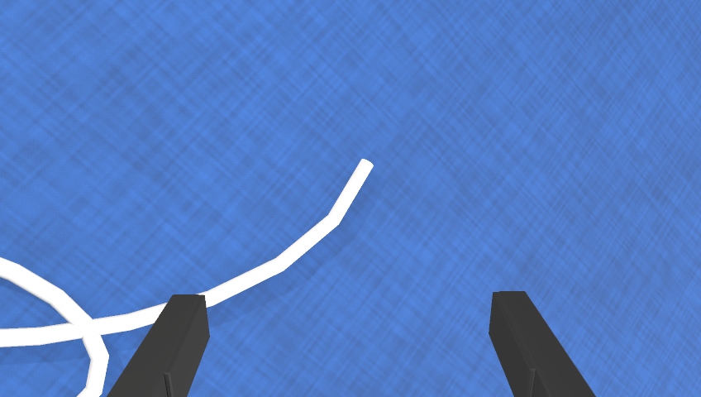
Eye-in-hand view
point <229, 278> vs point <478, 274> closer to fingers - point <229, 278>
point <373, 206> forward separation from the gripper tips along the gripper's axis - 5 inches
lateral correction for point <373, 206> - right
